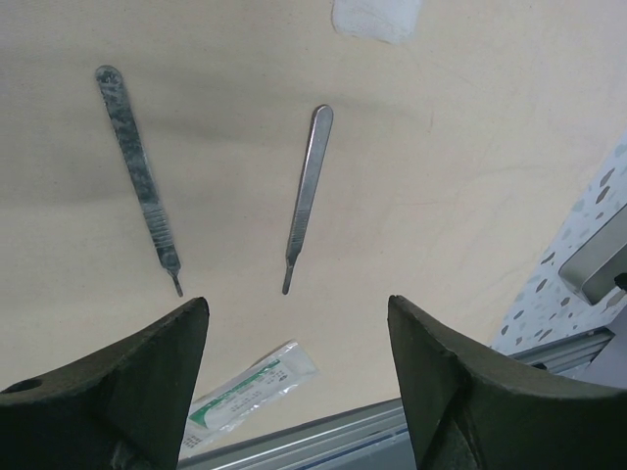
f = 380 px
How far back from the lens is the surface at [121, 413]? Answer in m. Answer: The camera is 0.080 m from the surface at [121, 413].
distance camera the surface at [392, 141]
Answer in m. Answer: It's 0.224 m away.
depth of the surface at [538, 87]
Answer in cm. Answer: 24.9 cm from the camera.
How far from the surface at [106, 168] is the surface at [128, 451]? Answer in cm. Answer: Just about 12.4 cm.
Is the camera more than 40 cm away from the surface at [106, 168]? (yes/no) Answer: No
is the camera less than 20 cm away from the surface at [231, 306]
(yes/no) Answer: No
